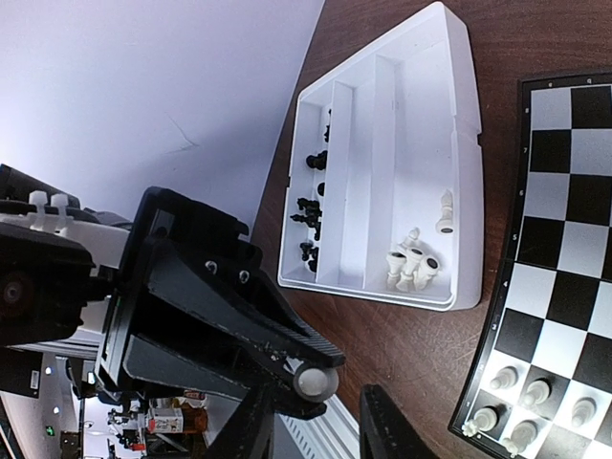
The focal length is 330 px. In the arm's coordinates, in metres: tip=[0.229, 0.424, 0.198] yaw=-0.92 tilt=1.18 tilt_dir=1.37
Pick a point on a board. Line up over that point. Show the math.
Board: pixel (547, 330)
Spot straight below the gripper: (328, 398)
Offset right in the picture ≈ 0.018 m
Offset up in the picture ≈ 0.012 m
Picture right, in the arm's axes = (cos(yaw), sin(yaw)) = (cos(-0.92), sin(-0.92)) = (0.606, -0.796)
Picture up, in the arm's axes = (-sin(yaw), cos(yaw)) = (0.796, 0.606)
Move = offset right · picture right + offset up · picture up = 0.018 · (0.606, -0.796) + 0.012 · (0.796, 0.606) = (0.020, -0.007) m
New position = tip + move = (0.229, 0.424) + (0.020, -0.007) = (0.249, 0.417) m
Distance to move = √(0.020² + (-0.007)²) = 0.021 m
Lined up before the move (within 0.02 m)? 0.021 ≥ 0.02, so no
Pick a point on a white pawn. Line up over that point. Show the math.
White pawn: pixel (485, 420)
Spot straight below the gripper: (328, 398)
Offset right in the picture ≈ -0.029 m (measured parallel to the ground, though from here the point appears right of the landing spot)
Offset up in the picture ≈ -0.047 m
Picture right, in the arm's axes = (cos(yaw), sin(yaw)) = (cos(-0.92), sin(-0.92)) = (0.606, -0.796)
Picture up, in the arm's axes = (-sin(yaw), cos(yaw)) = (0.796, 0.606)
Move = offset right · picture right + offset up · picture up = -0.029 · (0.606, -0.796) + (-0.047) · (0.796, 0.606) = (-0.055, -0.005) m
New position = tip + move = (0.229, 0.424) + (-0.055, -0.005) = (0.174, 0.419) m
Distance to move = √((-0.055)² + (-0.005)²) = 0.055 m
Lined up before the move (within 0.02 m)? 0.055 ≥ 0.02, so no
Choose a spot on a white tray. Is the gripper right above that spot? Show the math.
White tray: pixel (403, 147)
Spot straight below the gripper: (328, 398)
Offset right in the picture ≈ -0.092 m (measured parallel to the ground, though from here the point appears right of the landing spot)
Offset up in the picture ≈ 0.207 m
Picture right, in the arm's axes = (cos(yaw), sin(yaw)) = (cos(-0.92), sin(-0.92)) = (0.606, -0.796)
Picture up, in the arm's axes = (-sin(yaw), cos(yaw)) = (0.796, 0.606)
Move = offset right · picture right + offset up · picture up = -0.092 · (0.606, -0.796) + 0.207 · (0.796, 0.606) = (0.109, 0.199) m
New position = tip + move = (0.229, 0.424) + (0.109, 0.199) = (0.338, 0.623) m
Distance to move = √(0.109² + 0.199²) = 0.227 m
Lined up (within 0.02 m)? 0.227 ≥ 0.02, so no
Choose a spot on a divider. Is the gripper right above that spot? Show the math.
Divider: pixel (337, 172)
Spot straight below the gripper: (328, 398)
Offset right in the picture ≈ -0.184 m (measured parallel to the ground, though from here the point appears right of the landing spot)
Offset up in the picture ≈ 0.217 m
Picture right, in the arm's axes = (cos(yaw), sin(yaw)) = (cos(-0.92), sin(-0.92)) = (0.606, -0.796)
Picture up, in the arm's axes = (-sin(yaw), cos(yaw)) = (0.796, 0.606)
Move = offset right · picture right + offset up · picture up = -0.184 · (0.606, -0.796) + 0.217 · (0.796, 0.606) = (0.061, 0.278) m
New position = tip + move = (0.229, 0.424) + (0.061, 0.278) = (0.290, 0.702) m
Distance to move = √(0.061² + 0.278²) = 0.285 m
Lined up (within 0.02 m)? 0.285 ≥ 0.02, so no
